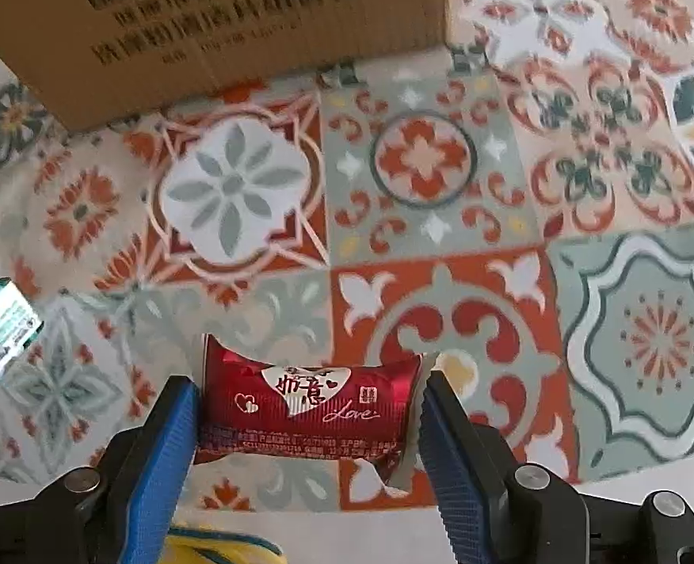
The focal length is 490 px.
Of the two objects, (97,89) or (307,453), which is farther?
(97,89)

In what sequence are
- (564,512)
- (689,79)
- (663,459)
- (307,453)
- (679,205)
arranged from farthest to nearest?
1. (689,79)
2. (679,205)
3. (663,459)
4. (307,453)
5. (564,512)

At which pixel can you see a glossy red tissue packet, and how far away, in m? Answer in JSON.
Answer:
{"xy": [306, 402], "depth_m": 0.110}

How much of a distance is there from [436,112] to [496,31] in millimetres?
72

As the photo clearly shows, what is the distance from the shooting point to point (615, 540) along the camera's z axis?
0.230 ft

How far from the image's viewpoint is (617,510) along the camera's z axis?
0.252 ft

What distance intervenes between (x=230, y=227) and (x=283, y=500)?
123 millimetres

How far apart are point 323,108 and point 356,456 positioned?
18.2 centimetres

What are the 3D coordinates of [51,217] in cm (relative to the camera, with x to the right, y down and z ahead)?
(-16.9, -3.6, 24.3)

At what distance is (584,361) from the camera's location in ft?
0.581

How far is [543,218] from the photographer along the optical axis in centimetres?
20.0

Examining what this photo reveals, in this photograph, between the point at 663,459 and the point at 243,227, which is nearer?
the point at 663,459

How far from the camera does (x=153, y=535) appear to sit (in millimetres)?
77

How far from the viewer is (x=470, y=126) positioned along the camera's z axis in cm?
22.1

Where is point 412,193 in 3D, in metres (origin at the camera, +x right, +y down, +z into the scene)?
(0.029, -0.039, 0.213)

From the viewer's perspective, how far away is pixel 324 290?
0.669 feet

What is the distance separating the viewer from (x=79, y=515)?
0.216ft

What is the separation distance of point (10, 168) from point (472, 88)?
11.58 inches
